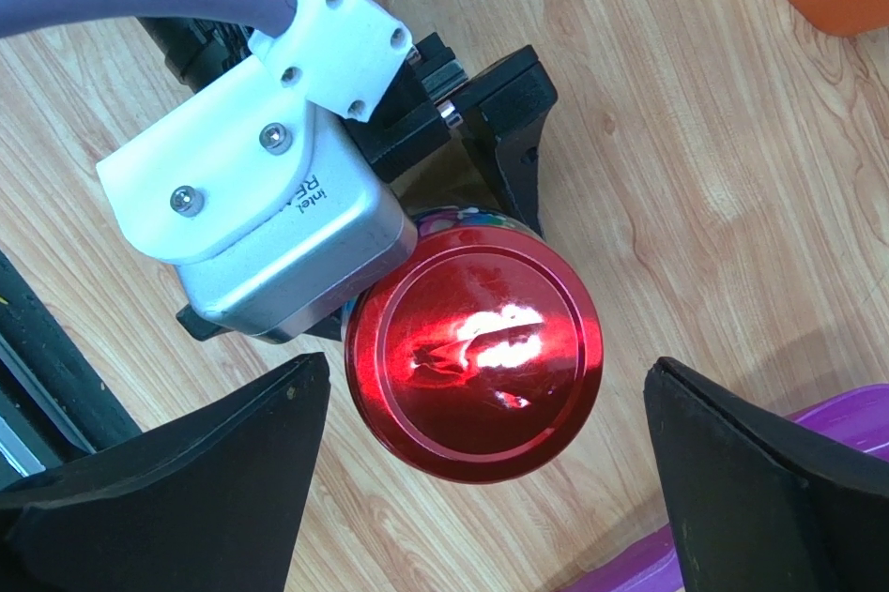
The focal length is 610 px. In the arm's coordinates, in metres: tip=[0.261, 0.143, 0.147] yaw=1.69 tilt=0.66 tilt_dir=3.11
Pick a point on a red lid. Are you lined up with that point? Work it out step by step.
Red lid: at (473, 352)
Going straight down, the gripper lands at: (482, 369)
Offset right in the image ≈ -0.003 m
Offset up in the image ≈ 0.004 m
Image right, in the arm's axes = (cos(yaw), sin(yaw)) = (cos(1.69), sin(1.69)) = (-0.119, 0.993)
Image up, in the arm's axes = (-sin(yaw), cos(yaw)) = (-0.993, -0.119)
Move = offset right × image right + offset up × image up = -0.003 × (-0.119, 0.993) + 0.004 × (-0.993, -0.119) = (-0.004, -0.003) m
New position = tip + move = (0.261, 0.143) + (-0.004, -0.003) = (0.257, 0.140) m
Distance to move = √((-0.004)² + (-0.003)²) = 0.005 m
Lined up (within 0.02 m)? 0.005 < 0.02, so yes
